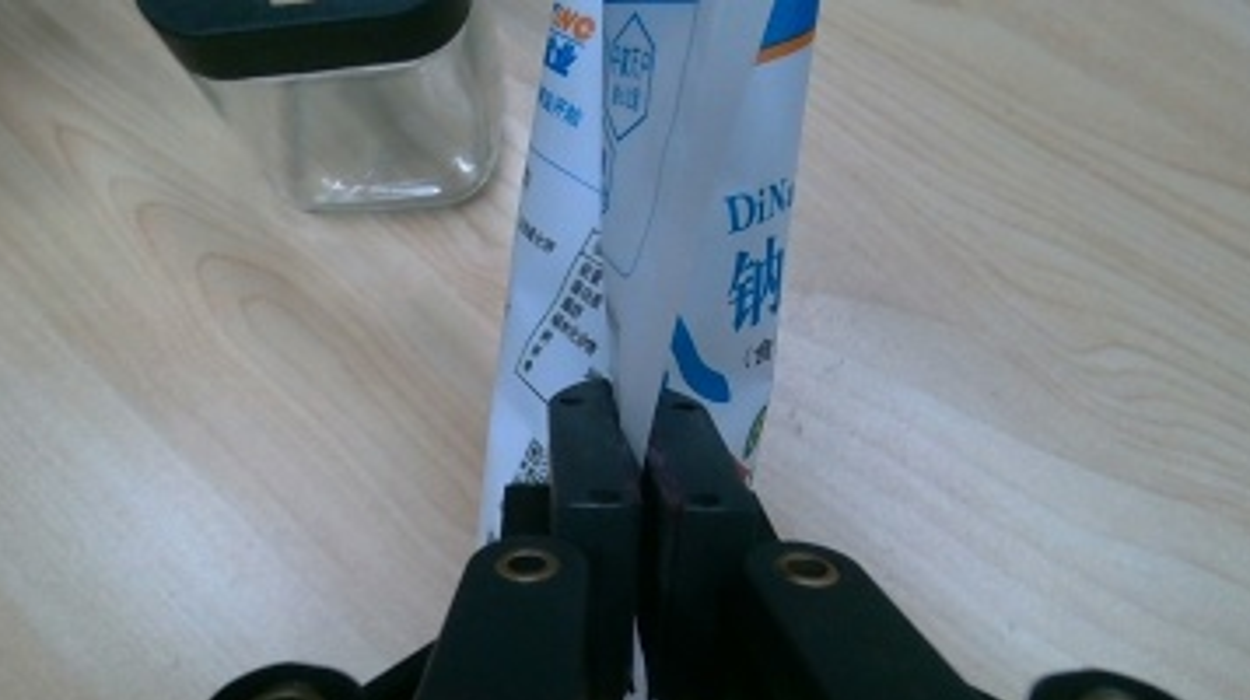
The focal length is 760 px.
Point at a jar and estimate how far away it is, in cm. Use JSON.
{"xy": [351, 82], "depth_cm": 17.7}
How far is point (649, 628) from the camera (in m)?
0.084
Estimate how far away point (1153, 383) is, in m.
0.212
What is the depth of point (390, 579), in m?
0.209
